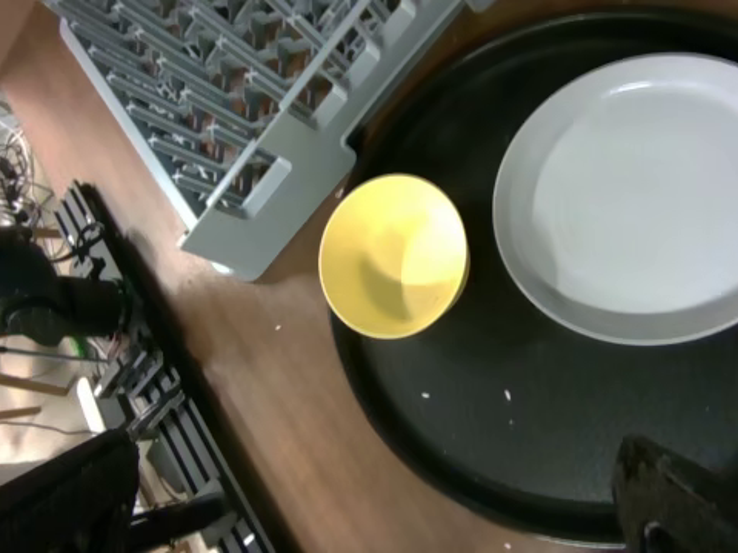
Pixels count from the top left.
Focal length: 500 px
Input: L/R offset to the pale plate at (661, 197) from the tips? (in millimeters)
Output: right: 189 mm
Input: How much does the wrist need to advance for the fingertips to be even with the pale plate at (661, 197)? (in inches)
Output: 9.8 in
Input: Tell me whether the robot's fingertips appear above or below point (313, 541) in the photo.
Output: above
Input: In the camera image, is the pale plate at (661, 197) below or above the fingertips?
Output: above
